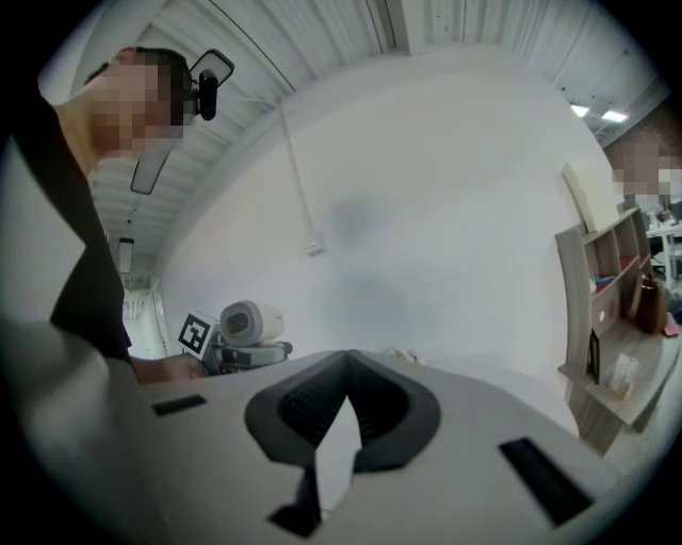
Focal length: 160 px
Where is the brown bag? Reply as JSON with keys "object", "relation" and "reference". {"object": "brown bag", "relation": "on", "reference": "wooden shelf unit"}
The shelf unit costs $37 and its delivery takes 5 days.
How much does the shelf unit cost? The shelf unit costs $37.
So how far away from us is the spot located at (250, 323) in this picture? 21.1 centimeters.
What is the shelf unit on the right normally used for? Storing and displaying things
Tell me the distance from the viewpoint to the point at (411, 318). 57.5 centimeters.
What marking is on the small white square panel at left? It has a black and white square marker pattern, like a fiducial tag.
